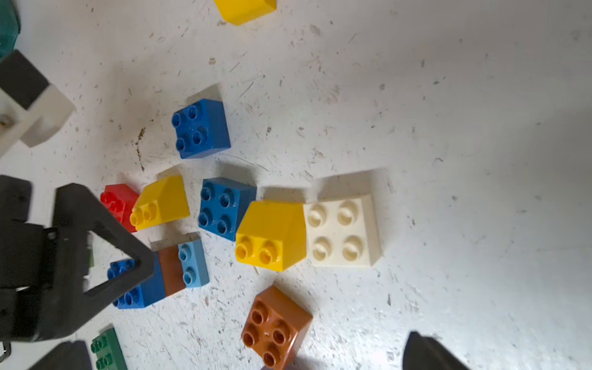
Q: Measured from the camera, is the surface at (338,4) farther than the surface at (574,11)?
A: yes
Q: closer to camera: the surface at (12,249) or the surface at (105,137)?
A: the surface at (12,249)
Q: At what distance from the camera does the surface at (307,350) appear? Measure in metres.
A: around 0.209 metres
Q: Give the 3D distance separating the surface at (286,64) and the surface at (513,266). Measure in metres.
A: around 0.147 metres
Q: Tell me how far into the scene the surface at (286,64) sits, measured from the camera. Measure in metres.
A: around 0.201 metres
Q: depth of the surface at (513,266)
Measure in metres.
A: around 0.161 metres
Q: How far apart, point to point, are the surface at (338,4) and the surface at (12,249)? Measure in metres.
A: around 0.205 metres
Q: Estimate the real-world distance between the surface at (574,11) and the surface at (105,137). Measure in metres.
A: around 0.324 metres
